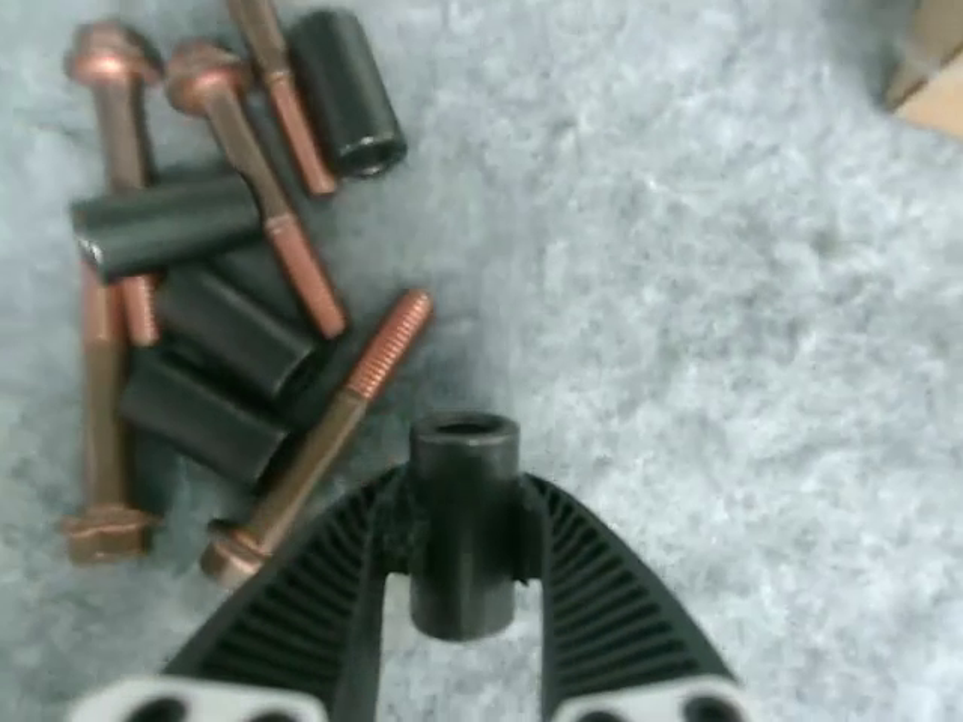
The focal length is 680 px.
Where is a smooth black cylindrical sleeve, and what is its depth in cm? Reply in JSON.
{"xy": [333, 59], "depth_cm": 15.1}
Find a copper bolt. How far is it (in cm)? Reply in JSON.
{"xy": [235, 552], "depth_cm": 13.6}
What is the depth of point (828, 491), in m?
0.150
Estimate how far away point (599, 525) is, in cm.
10.9
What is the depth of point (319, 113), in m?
0.152
